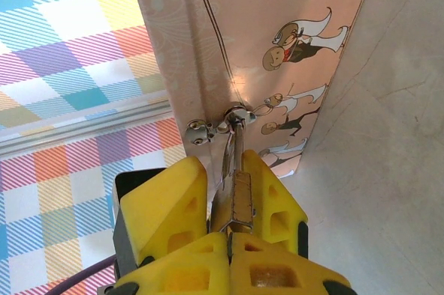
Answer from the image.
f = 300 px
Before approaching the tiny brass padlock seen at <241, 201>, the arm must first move 0.4 centimeters to the right and 0.6 centimeters up.
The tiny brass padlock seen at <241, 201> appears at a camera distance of 10.5 centimeters.
